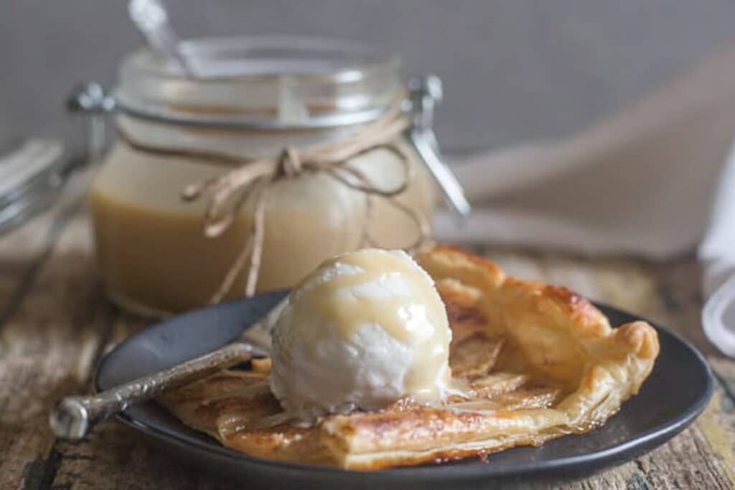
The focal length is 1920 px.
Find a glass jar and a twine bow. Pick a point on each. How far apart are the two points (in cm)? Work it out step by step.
Glass jar: pixel (243, 128), depth ≈ 65.3 cm
Twine bow: pixel (292, 167), depth ≈ 64.4 cm
Gap across the image ≈ 2.2 cm
Depth gap = 65.3 - 64.4 = 0.9 cm
Distance = √(gap across the image² + depth gap²) = √(2.2² + 0.9²) = 2.4 cm
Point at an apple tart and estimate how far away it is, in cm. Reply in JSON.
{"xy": [490, 397], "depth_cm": 53.4}
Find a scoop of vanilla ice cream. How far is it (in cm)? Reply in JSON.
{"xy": [360, 337], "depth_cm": 51.3}
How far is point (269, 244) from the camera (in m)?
0.654
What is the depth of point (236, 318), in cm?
60.5
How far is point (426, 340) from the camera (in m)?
0.521
